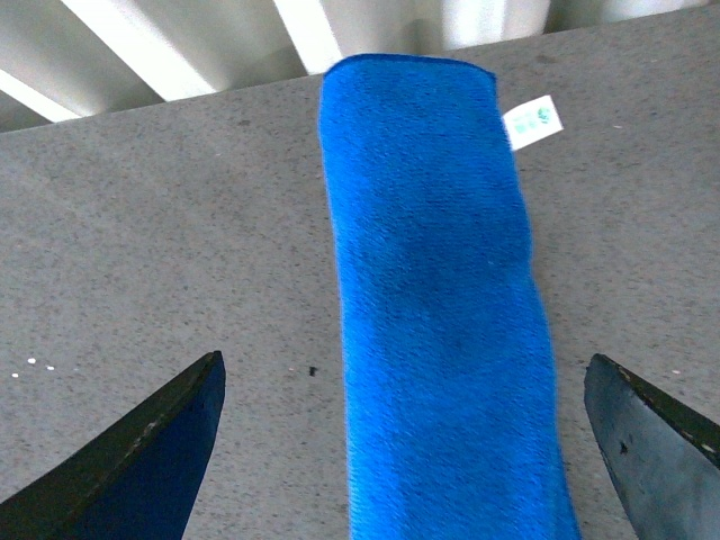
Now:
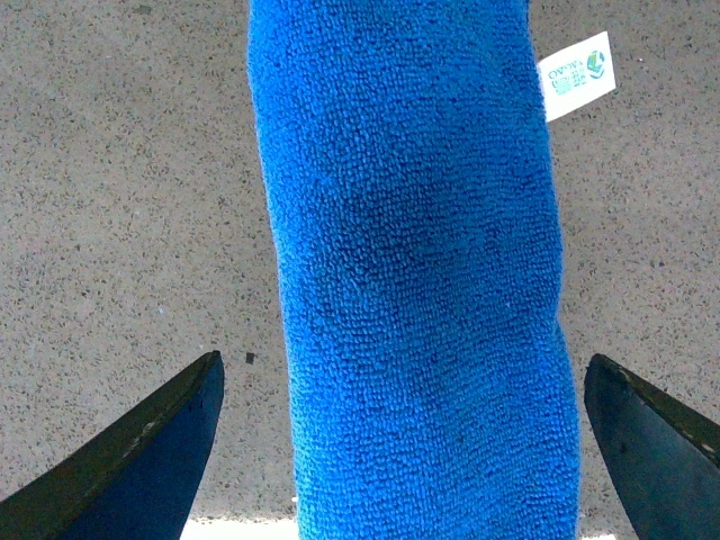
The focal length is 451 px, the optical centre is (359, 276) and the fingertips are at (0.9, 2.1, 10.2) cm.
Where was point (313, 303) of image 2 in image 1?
[356, 253]
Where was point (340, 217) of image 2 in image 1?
[373, 201]
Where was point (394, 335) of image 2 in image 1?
[408, 270]
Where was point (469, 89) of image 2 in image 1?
[453, 129]
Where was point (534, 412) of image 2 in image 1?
[515, 334]
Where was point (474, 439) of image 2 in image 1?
[468, 347]
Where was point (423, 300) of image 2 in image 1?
[427, 251]
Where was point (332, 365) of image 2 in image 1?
[368, 289]
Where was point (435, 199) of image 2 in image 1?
[433, 191]
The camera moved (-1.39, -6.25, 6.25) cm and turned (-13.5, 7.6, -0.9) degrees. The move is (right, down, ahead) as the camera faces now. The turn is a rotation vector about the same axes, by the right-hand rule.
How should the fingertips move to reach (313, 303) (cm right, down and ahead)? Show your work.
Match in image 1: (356, 253)
Lens distortion: small
With the camera's turn undone = (356, 253) rotated by (13.5, -7.6, 0.9) degrees = (295, 142)
Parallax in y = 142 - 303 = -161 px
Pixels from centre = 142 - 276 = -134 px
Depth = (focal length * move down - pixels from centre * move ahead) / parallax = (451 * (-6.25) - (-134) * 6.25) / (-161) = (-2818.75 - (-837.5)) / (-161) = -1981.25 / (-161) = 12.3 cm
Right of the camera = (x - centre x) * depth / focal length = (313 - 359) * 12.3 / 451 = -1.3 cm
Down from the camera = (y - centre y) * depth / focal length = (303 - 276) * 12.3 / 451 = 0.7 cm
Offset = (right, down, depth) - fingertips = (-1.3, 0.7, 12.3) - (0.9, 2.1, 10.2) = (-2.2, -1.4, 2.1) cm
Would the fingertips close on that exact spot? no
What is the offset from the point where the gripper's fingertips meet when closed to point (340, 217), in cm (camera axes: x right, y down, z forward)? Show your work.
Match in image 1: (373, 201)
Lens distortion: small
With the camera's turn undone = (373, 201) rotated by (13.5, -7.6, 0.9) degrees = (314, 84)
Parallax in y = 84 - 217 = -133 px
Pixels from centre = 84 - 276 = -192 px
Depth = (focal length * move down - pixels from centre * move ahead) / parallax = (451 * (-6.25) - (-192) * 6.25) / (-133) = (-2818.75 - (-1200)) / (-133) = -1618.75 / (-133) = 12.2 cm
Right of the camera = (x - centre x) * depth / focal length = (340 - 359) * 12.2 / 451 = -0.5 cm
Down from the camera = (y - centre y) * depth / focal length = (217 - 276) * 12.2 / 451 = -1.6 cm
Offset = (right, down, depth) - fingertips = (-0.5, -1.6, 12.2) - (0.9, 2.1, 10.2) = (-1.4, -3.7, 2.0) cm
Would the fingertips close on that exact spot? no
